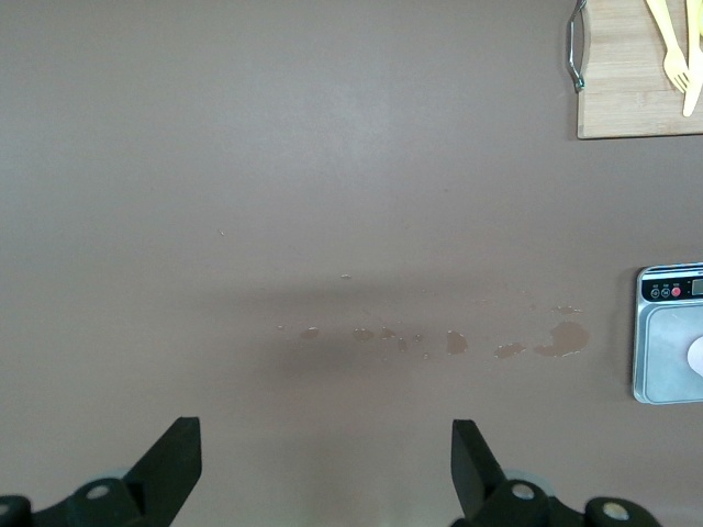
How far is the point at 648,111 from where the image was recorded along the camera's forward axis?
1.793ft

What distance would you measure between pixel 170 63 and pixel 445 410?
60.5 cm

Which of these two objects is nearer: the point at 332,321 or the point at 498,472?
the point at 498,472

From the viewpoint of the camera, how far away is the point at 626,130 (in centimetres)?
55.2

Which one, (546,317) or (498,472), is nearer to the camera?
(498,472)

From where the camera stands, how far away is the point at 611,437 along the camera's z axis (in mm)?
643

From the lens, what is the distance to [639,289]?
0.58 metres

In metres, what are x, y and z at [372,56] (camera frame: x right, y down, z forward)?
(0.023, -0.270, 0.540)

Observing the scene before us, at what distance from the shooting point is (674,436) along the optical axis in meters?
0.65

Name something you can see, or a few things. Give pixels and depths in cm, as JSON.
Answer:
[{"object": "scale", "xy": [664, 358], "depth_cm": 58.6}]

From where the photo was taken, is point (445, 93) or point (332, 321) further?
point (332, 321)

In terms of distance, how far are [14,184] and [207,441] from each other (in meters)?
0.44

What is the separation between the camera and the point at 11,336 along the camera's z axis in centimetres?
59.5

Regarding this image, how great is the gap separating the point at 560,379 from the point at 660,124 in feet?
1.22

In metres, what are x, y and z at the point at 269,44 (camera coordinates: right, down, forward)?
(-0.108, -0.283, 0.535)

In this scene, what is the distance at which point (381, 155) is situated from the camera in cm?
56.2

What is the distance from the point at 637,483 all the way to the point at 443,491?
304 millimetres

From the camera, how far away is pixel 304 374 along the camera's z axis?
0.61 metres
